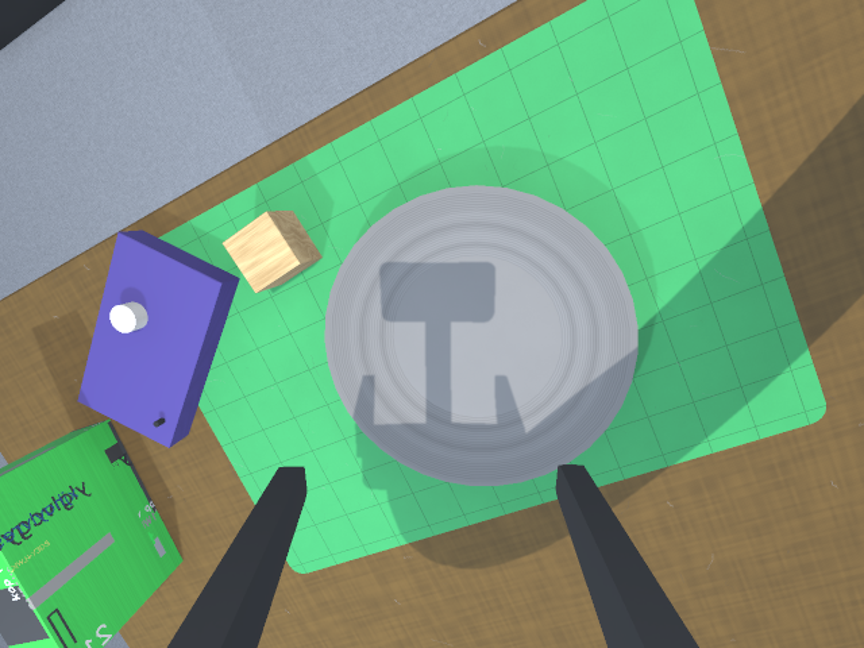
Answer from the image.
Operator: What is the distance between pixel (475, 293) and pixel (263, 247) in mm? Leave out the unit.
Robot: 132
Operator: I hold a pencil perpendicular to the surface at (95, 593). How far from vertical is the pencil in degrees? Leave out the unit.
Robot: 90
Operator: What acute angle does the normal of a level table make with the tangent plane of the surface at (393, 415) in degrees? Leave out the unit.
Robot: 64
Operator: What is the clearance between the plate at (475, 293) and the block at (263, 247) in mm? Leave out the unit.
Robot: 19
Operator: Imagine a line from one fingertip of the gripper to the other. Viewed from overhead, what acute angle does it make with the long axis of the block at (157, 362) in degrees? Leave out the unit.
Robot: 65
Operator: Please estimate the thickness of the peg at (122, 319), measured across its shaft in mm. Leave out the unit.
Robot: 19
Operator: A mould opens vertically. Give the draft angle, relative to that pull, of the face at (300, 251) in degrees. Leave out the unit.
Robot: 1
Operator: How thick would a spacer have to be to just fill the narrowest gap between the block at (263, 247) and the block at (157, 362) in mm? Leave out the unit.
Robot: 24
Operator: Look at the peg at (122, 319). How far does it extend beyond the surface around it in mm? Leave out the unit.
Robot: 11
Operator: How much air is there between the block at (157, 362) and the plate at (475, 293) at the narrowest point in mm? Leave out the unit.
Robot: 72
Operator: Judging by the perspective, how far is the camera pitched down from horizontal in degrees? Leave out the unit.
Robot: 73
